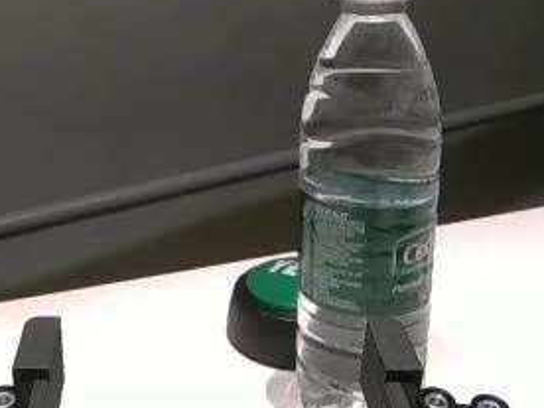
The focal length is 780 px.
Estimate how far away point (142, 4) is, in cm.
95.1
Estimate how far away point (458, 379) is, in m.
0.41
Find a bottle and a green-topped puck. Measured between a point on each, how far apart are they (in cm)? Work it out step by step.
Bottle: pixel (369, 156), depth ≈ 32.8 cm
Green-topped puck: pixel (265, 294), depth ≈ 43.6 cm
Gap across the image ≈ 8.7 cm
Depth gap = 43.6 − 32.8 = 10.8 cm
Total distance = √(gap across the image² + depth gap²) = √(8.7² + 10.8²) = 13.9 cm
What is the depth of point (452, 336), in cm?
45.3
